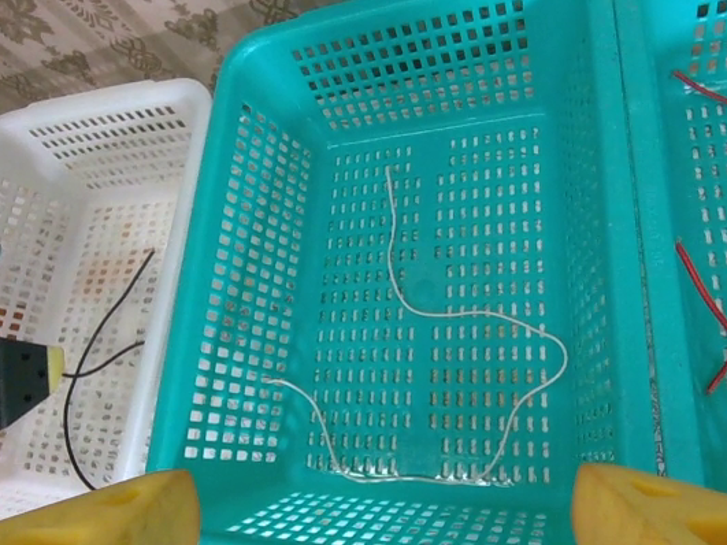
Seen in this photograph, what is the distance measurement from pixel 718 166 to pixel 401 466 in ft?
0.937

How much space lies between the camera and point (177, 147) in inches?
18.37

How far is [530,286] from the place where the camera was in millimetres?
361

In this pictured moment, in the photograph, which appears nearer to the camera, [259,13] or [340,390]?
[340,390]

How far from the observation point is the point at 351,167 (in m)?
0.450

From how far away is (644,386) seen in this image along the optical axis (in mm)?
223

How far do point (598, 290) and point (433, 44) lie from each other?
211 mm

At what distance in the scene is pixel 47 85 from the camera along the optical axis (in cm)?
52.6

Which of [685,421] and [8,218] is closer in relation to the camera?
[685,421]

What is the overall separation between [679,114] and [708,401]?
0.192m

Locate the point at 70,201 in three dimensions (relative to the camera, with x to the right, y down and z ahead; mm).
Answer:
(-294, -70, 543)

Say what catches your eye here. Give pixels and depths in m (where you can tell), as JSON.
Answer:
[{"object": "single white cable", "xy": [478, 312]}, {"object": "teal basket", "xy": [232, 304], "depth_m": 0.363}, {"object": "white basket", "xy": [74, 110], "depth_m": 0.454}]

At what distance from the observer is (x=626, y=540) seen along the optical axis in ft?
0.242

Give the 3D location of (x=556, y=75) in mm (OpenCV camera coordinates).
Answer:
(132, -134, 365)

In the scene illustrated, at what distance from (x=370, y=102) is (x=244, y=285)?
176 millimetres

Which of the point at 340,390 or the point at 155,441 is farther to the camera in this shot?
the point at 340,390

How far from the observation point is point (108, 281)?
509mm

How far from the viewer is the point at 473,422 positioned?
1.136 feet
